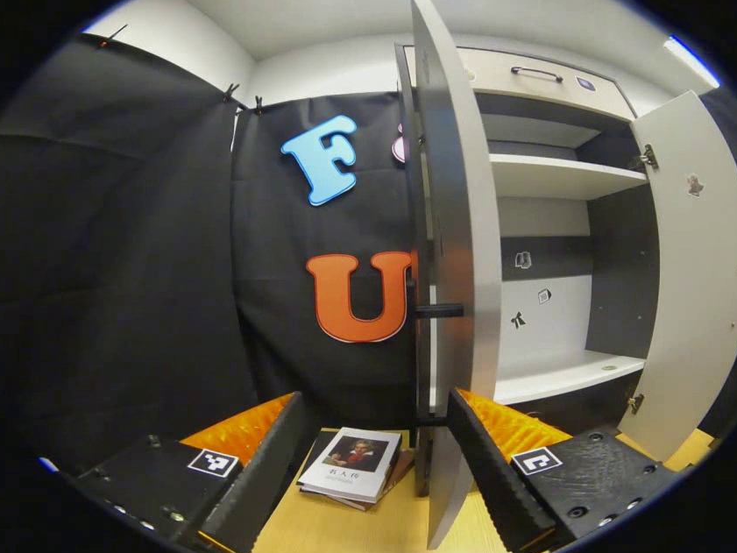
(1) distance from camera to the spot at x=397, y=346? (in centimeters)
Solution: 78.6
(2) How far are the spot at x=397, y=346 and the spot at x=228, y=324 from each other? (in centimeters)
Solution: 53.0
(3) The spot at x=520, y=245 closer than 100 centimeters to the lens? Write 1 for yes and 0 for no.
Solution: 1
